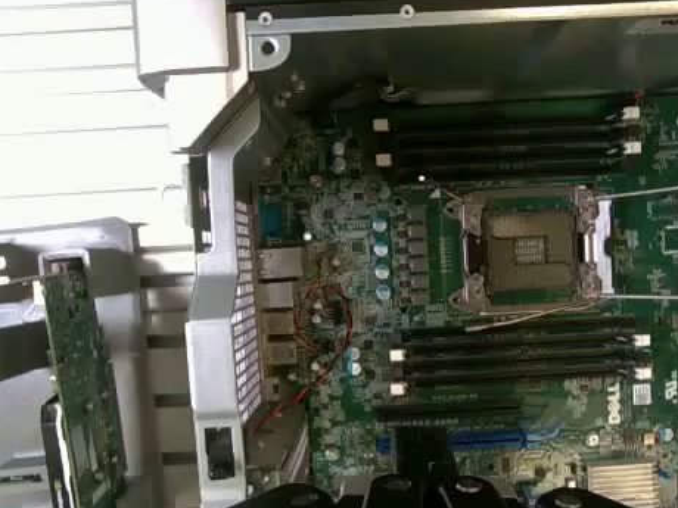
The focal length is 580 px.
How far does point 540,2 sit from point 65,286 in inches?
10.59

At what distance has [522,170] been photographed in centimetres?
35.1

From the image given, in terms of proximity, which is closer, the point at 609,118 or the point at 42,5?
the point at 609,118

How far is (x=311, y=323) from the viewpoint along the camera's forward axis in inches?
13.92

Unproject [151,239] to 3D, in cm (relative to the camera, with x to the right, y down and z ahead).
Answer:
(-12.1, -0.9, 38.6)

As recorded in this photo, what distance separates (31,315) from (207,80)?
248 mm

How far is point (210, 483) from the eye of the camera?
8.20 inches

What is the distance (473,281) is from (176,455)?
225mm

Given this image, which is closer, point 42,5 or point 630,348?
point 630,348

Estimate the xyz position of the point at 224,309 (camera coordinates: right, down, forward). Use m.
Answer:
(-0.041, 0.020, 0.211)

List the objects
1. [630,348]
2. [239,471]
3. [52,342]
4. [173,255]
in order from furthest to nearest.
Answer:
[173,255], [630,348], [52,342], [239,471]

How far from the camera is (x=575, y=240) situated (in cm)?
34.4

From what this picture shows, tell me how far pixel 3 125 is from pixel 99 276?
5.10 inches

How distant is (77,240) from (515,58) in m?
0.285

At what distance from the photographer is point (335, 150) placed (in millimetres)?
351

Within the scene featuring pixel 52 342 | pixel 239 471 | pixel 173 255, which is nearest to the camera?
pixel 239 471

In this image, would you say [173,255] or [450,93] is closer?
[450,93]

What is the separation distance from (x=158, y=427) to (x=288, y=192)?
0.177 metres

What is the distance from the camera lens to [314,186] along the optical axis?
0.357 metres

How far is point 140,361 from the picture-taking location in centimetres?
38.1

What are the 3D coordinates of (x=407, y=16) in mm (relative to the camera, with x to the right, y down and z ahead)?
(24, -83, 208)

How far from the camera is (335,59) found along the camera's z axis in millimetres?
254

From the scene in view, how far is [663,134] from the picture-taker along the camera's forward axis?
0.344m
